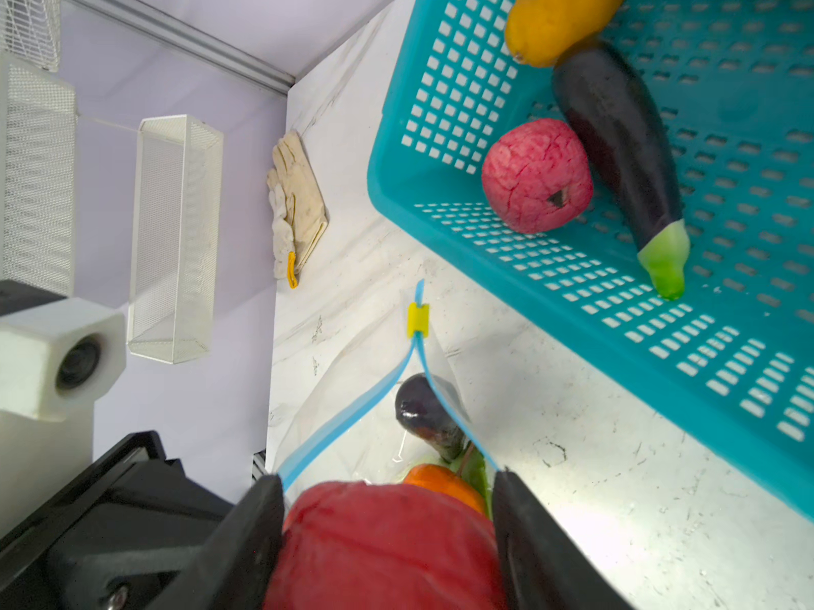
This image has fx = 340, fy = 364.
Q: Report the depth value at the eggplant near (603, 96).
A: Roughly 20.4 centimetres
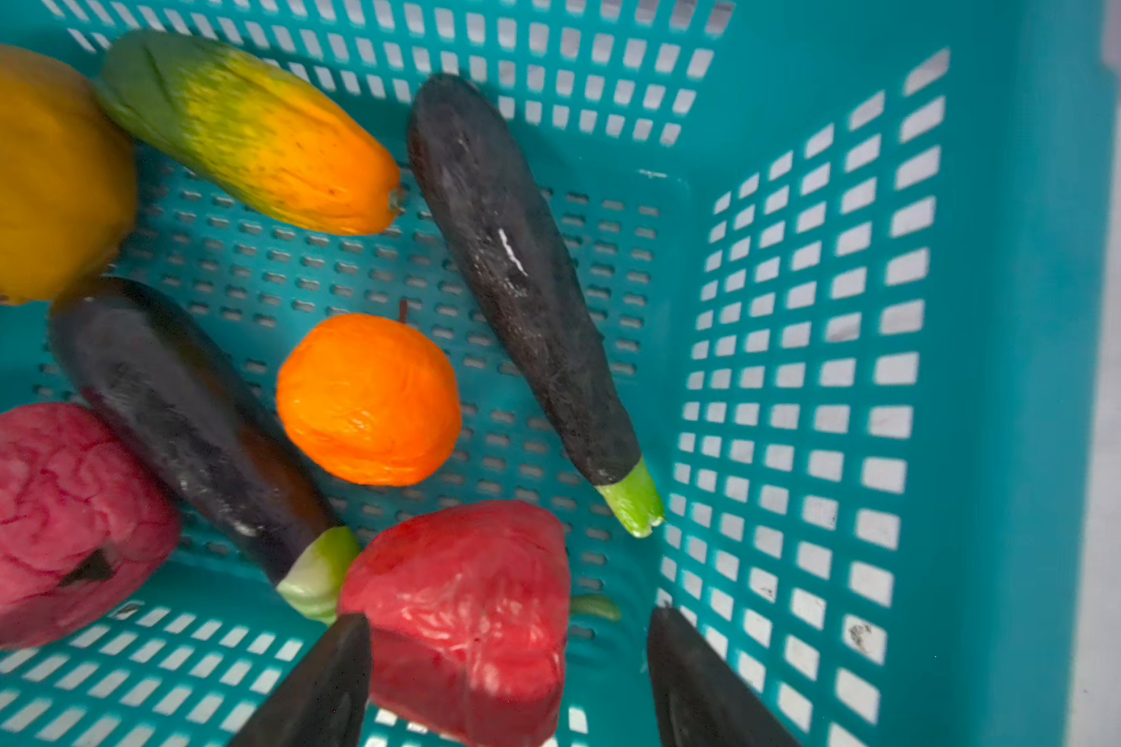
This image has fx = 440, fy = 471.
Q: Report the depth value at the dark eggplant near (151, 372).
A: Roughly 14.8 centimetres
